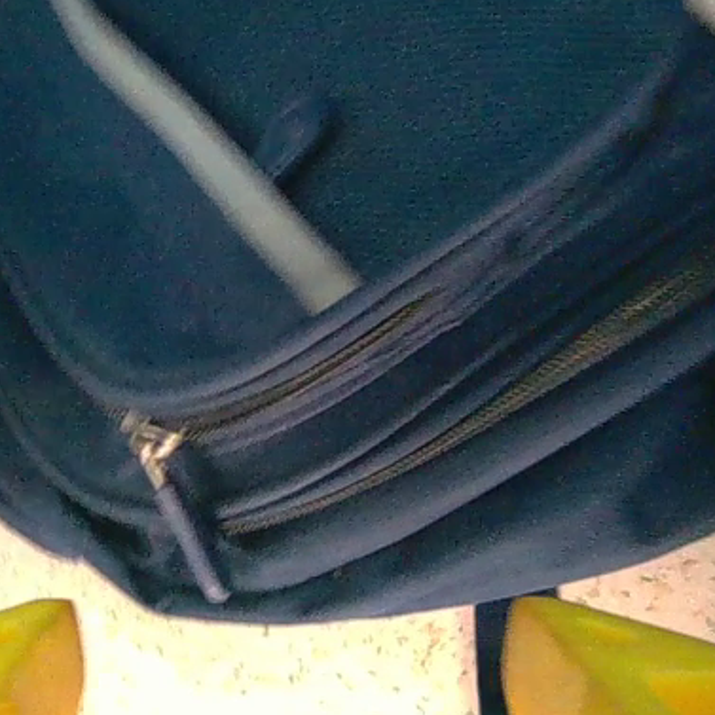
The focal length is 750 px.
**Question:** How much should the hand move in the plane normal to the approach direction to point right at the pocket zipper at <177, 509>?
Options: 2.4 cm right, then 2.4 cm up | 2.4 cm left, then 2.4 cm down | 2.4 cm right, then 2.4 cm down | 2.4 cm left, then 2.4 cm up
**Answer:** 2.4 cm left, then 2.4 cm down

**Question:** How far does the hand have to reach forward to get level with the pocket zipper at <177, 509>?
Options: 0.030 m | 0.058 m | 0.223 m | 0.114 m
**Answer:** 0.058 m

